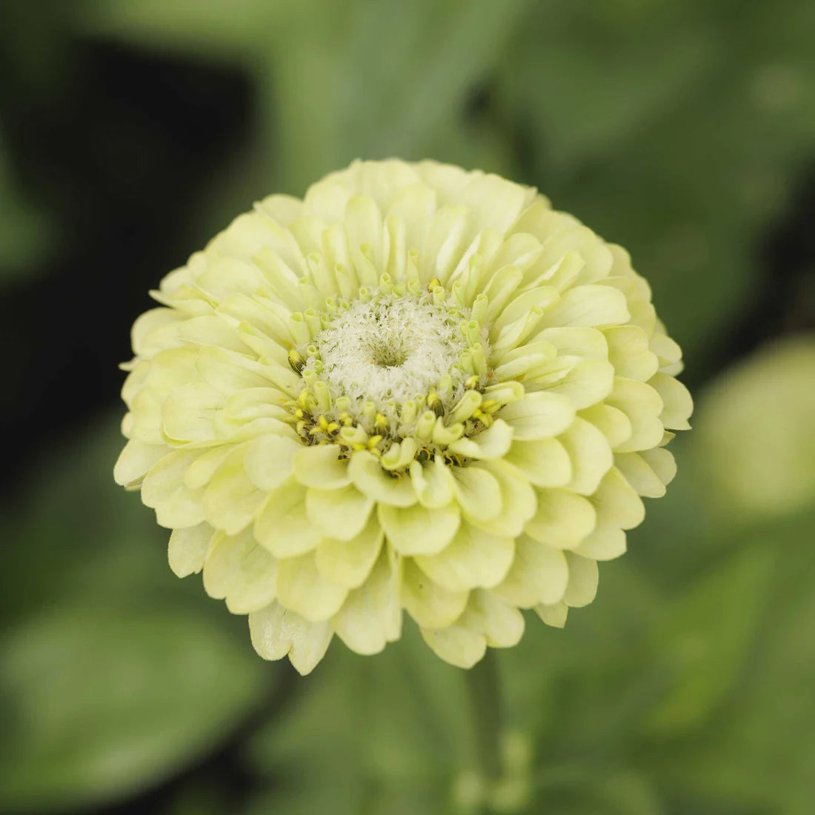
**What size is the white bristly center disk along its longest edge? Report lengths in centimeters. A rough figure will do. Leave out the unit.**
2

